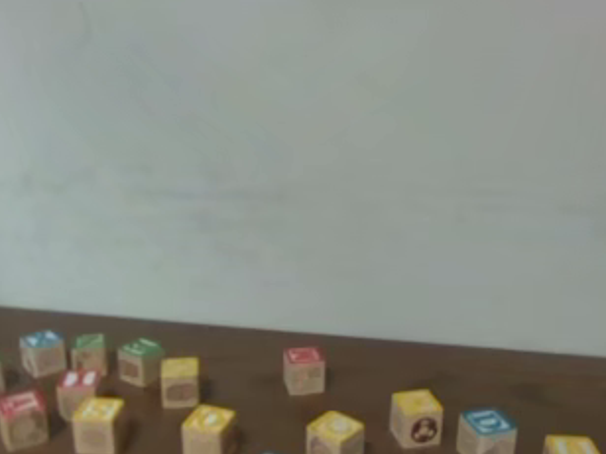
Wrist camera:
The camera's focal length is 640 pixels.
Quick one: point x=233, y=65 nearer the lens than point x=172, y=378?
no
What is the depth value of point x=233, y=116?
approximately 24.4 in
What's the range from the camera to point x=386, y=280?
approximately 25.0 in
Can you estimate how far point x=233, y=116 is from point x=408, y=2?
approximately 7.5 in
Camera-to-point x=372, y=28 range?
approximately 22.7 in
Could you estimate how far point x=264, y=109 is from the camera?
approximately 24.1 in
